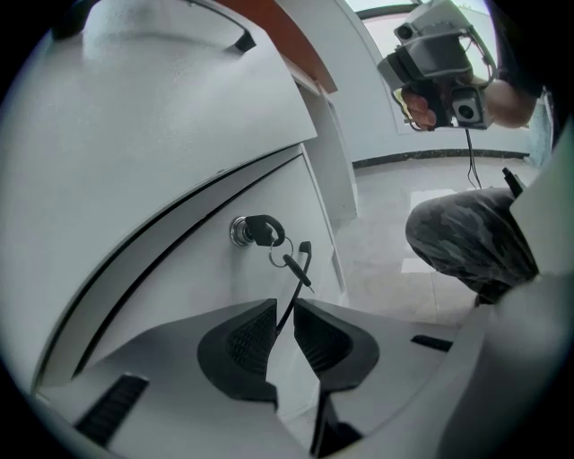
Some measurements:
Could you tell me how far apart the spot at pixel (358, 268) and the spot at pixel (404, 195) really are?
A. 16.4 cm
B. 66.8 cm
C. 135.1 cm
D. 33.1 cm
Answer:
B
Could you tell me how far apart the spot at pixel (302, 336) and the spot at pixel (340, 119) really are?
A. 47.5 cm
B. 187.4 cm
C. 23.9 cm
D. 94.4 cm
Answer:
B
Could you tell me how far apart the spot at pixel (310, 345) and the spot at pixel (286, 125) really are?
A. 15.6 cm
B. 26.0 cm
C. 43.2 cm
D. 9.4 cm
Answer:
A
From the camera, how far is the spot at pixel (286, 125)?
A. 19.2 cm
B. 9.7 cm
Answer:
B
